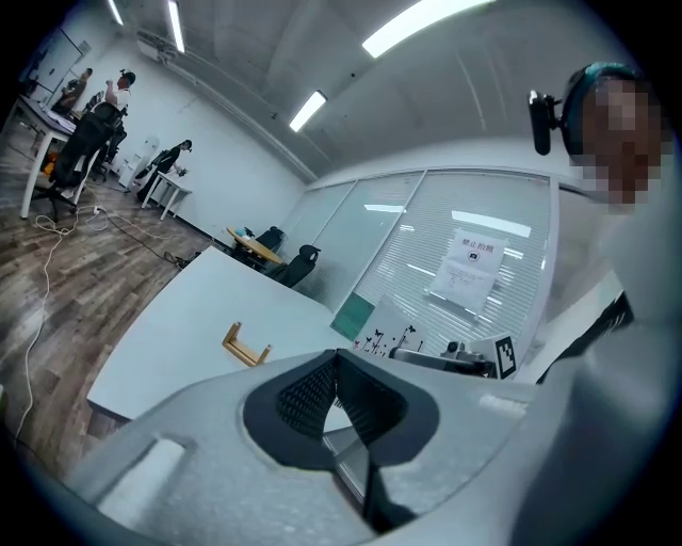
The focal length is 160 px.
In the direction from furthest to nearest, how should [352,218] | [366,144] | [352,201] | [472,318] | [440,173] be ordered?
[366,144] → [352,201] → [352,218] → [440,173] → [472,318]

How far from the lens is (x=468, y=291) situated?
2.493 ft

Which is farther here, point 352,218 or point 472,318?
point 352,218

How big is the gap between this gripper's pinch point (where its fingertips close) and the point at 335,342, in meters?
0.743

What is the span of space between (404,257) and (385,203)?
78.5 centimetres

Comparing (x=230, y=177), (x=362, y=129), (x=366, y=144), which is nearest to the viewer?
(x=362, y=129)

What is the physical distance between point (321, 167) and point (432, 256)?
4225mm

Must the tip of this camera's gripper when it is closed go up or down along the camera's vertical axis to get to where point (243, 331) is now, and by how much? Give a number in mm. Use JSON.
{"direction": "down", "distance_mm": 124}

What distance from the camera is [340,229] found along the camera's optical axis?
195.4 centimetres

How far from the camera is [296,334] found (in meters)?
0.621

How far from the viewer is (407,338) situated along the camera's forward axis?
18.9 centimetres

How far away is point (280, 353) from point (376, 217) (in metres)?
1.534

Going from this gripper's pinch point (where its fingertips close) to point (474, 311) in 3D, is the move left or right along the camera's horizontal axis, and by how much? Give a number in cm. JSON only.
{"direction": "right", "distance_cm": 71.2}

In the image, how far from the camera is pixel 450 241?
96.4 cm

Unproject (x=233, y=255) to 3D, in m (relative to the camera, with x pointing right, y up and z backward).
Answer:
(-1.516, 0.229, -2.069)

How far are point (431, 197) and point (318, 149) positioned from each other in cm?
315.5

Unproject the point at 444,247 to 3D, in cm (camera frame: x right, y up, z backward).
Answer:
(71.4, 15.9, -97.6)

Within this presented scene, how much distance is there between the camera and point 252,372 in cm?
6.8

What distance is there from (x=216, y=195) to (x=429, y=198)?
4.560 m

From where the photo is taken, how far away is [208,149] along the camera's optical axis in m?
2.738

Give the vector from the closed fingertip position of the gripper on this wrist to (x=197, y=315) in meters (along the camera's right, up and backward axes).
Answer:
(-0.380, -0.062, -0.225)

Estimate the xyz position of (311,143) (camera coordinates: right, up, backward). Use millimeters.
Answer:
(-630, 2888, -3051)

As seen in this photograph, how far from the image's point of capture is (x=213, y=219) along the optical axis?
11.151 feet

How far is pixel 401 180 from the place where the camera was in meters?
1.635

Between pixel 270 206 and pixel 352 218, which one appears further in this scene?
pixel 270 206

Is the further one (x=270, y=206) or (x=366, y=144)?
(x=270, y=206)

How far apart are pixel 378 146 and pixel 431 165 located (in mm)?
1637
